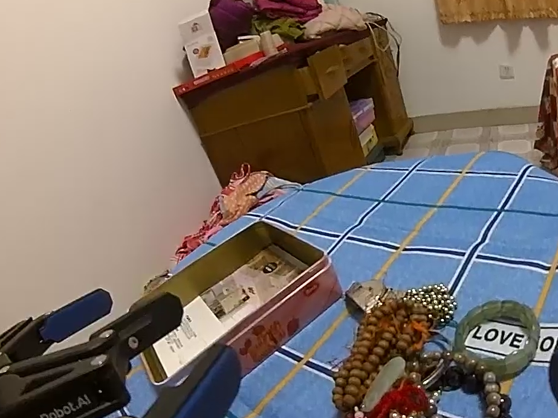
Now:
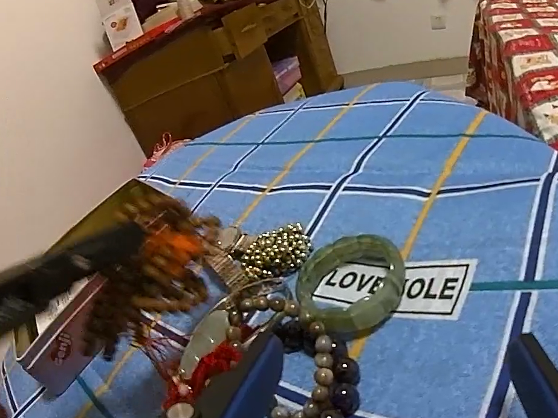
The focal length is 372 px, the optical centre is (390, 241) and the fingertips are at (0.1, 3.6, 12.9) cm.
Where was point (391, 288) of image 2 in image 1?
[534, 344]
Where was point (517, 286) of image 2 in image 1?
out of view
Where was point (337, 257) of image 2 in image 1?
[482, 316]
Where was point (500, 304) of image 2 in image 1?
out of view
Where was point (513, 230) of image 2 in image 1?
out of view
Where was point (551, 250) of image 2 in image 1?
out of view
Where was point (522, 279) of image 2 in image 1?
out of view
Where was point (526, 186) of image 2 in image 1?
out of view
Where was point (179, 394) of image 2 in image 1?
out of view
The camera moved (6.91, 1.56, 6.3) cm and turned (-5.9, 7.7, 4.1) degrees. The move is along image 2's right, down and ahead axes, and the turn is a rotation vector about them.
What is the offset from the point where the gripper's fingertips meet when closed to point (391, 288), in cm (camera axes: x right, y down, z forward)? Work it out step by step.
In image 1: (534, 344)
Lens distortion: too large to triangulate
Depth by eye ~ 18.8 cm
Right of the camera = (x - centre x) * depth / focal length = (391 - 390) * 18.8 / 372 = 0.1 cm
Down from the camera = (y - centre y) * depth / focal length = (288 - 241) * 18.8 / 372 = 2.4 cm
From the fingertips = (right, down, depth) - fingertips = (0.1, 2.4, 18.8) - (0.1, 3.6, 12.9) = (0.0, -1.2, 5.9) cm
Would closing now pinch that exact spot? no
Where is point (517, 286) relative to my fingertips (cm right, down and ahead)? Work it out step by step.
In image 1: out of view, so can't triangulate
Depth by eye ~ 16.8 cm
Right of the camera ~ 6.0 cm
Down from the camera ~ 2.1 cm
From the fingertips = (right, down, depth) - fingertips = (6.0, 2.1, 16.8) - (0.1, 3.6, 12.9) = (5.9, -1.5, 3.9) cm
Would closing now pinch that exact spot? no
